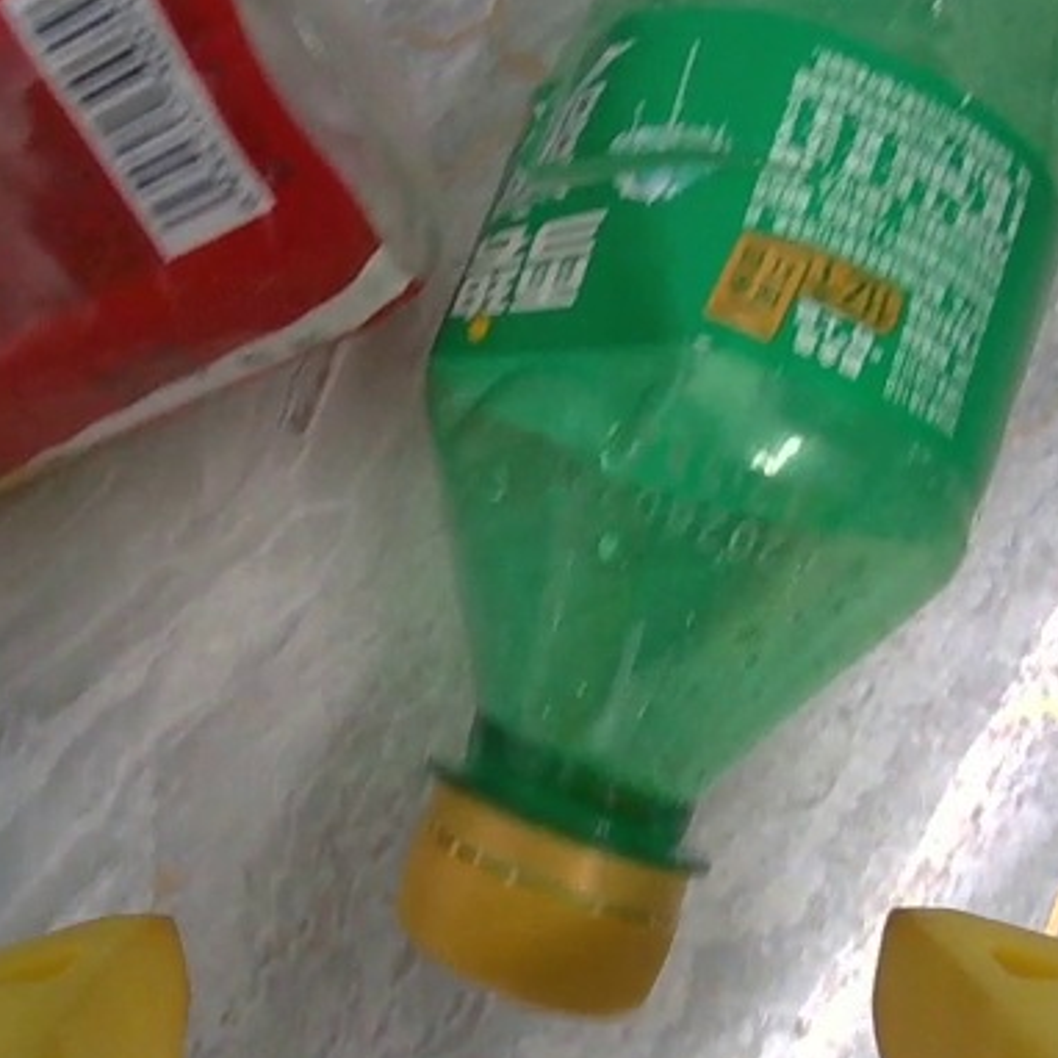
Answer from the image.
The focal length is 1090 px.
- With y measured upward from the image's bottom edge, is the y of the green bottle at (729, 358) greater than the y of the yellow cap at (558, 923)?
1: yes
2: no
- 1
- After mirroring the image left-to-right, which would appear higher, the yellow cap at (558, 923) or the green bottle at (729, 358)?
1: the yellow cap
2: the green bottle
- 2
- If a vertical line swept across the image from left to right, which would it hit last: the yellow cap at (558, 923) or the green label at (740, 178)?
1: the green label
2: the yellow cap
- 1
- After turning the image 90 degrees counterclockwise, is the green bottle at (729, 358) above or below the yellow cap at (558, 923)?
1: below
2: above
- 2
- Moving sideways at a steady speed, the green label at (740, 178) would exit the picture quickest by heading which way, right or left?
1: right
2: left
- 1
